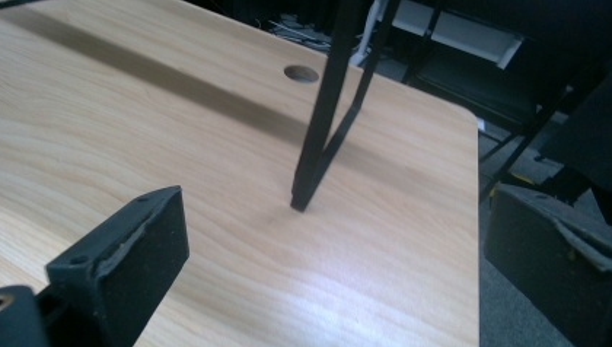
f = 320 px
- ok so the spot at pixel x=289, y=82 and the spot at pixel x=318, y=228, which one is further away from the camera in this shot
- the spot at pixel x=289, y=82
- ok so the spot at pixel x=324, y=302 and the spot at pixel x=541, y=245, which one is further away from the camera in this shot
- the spot at pixel x=324, y=302
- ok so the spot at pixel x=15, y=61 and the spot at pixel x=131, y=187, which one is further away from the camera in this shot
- the spot at pixel x=15, y=61
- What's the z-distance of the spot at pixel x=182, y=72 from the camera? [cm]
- 34.1 cm
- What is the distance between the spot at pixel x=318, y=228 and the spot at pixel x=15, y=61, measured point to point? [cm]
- 31.4 cm
